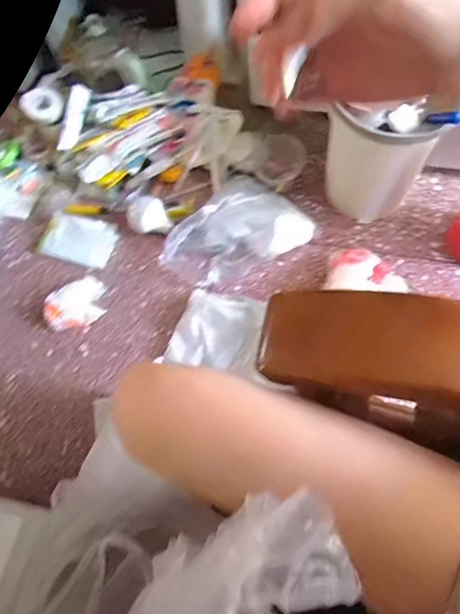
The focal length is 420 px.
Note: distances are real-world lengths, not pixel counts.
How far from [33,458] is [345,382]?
0.74 metres

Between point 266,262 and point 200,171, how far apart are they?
1.226ft

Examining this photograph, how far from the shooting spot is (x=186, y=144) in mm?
1187

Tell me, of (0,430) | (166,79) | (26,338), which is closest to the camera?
(0,430)

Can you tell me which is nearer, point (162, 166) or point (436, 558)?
point (436, 558)

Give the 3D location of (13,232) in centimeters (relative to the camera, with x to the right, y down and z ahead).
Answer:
(-59.9, -20.5, 115.5)

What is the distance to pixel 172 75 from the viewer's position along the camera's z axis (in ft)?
4.57

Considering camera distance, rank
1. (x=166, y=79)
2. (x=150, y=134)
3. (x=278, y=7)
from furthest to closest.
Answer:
(x=166, y=79), (x=150, y=134), (x=278, y=7)

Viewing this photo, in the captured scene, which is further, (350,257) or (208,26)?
(208,26)

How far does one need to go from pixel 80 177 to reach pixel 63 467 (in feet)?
2.47

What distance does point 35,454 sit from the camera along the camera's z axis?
85.0cm

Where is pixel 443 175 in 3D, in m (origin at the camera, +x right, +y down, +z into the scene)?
(0.589, -0.362, 1.151)

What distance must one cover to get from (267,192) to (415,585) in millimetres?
898

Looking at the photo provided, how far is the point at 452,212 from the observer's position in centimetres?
108.7

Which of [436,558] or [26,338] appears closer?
[436,558]

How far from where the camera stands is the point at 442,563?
34.4 cm

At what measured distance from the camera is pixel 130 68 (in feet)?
4.05

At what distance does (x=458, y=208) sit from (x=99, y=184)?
3.165ft

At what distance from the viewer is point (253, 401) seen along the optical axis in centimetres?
35.7

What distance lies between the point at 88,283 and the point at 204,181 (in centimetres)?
44.3

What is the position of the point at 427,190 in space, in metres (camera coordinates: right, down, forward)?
(0.538, -0.316, 1.133)

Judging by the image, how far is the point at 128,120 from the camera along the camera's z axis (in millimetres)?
1228

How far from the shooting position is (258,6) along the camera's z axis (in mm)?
244
